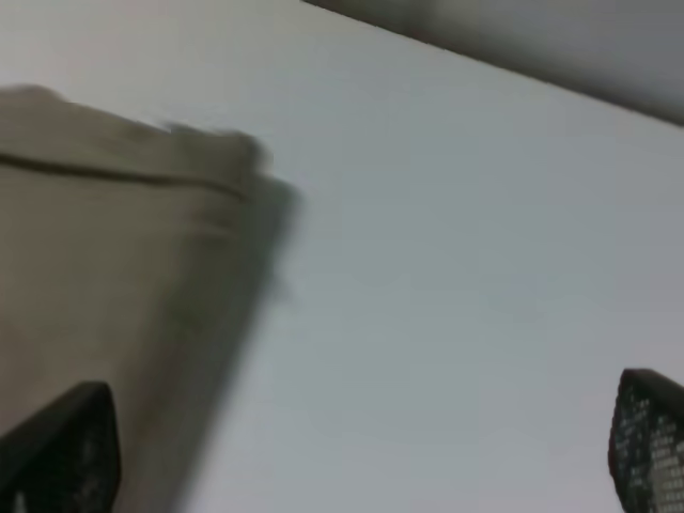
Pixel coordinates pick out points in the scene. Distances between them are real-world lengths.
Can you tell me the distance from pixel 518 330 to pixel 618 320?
0.172 feet

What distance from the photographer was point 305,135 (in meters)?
0.331

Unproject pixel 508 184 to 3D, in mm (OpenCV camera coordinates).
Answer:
(85, -38, 340)

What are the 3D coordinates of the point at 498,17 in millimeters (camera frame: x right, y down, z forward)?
(84, -131, 359)

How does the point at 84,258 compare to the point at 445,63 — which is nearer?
the point at 84,258

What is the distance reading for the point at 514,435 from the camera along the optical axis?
300 mm

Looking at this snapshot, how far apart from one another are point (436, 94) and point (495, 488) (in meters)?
0.200

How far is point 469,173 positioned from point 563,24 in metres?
0.097

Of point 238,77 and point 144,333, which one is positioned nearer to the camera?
point 144,333

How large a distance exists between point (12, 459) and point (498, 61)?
14.26 inches

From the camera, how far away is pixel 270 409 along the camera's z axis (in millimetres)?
287

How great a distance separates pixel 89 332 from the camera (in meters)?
0.253

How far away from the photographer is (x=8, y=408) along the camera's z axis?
0.775 ft

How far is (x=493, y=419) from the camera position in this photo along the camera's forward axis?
30.1cm

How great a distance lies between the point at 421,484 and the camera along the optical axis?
11.30 inches

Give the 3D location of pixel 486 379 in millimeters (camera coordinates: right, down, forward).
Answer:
(67, 58, 306)

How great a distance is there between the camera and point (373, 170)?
330 millimetres

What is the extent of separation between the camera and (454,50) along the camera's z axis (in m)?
0.389

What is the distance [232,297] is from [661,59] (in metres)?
0.261

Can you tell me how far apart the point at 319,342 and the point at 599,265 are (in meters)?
0.149

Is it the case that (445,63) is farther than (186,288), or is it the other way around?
(445,63)
